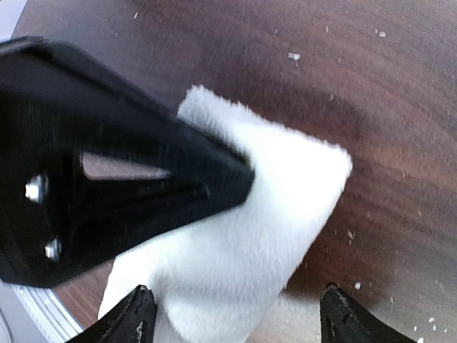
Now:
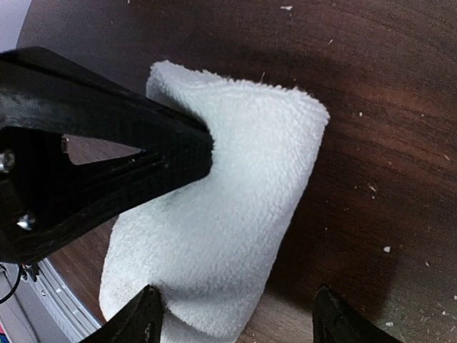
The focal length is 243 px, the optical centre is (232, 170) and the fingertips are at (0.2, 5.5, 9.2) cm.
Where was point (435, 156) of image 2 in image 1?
[410, 212]
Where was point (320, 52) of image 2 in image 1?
[321, 106]
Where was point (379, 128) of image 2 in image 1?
[363, 183]
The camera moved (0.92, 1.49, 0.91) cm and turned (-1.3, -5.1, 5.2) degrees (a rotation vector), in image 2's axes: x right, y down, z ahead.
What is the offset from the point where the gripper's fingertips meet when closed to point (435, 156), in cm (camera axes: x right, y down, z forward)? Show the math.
Match in image 1: (410, 212)
Lens distortion: too large to triangulate
Depth by eye ≈ 7.4 cm
Right of the camera ≈ 8.2 cm
Down from the camera ≈ -0.5 cm
From the fingertips = (right, down, depth) - fingertips = (8.2, -0.5, 7.4) - (0.2, 5.5, 9.2) = (8.0, -6.0, -1.8) cm
Between the fingers? no
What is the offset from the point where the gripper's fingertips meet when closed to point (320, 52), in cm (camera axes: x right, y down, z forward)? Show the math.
Match in image 1: (321, 106)
Lens distortion: too large to triangulate
Depth by eye ≈ 9.1 cm
Right of the camera ≈ 3.8 cm
Down from the camera ≈ -5.0 cm
From the fingertips = (right, down, depth) - fingertips = (3.8, -5.0, 9.1) - (0.2, 5.5, 9.2) = (3.6, -10.5, -0.1) cm
Between the fingers? no
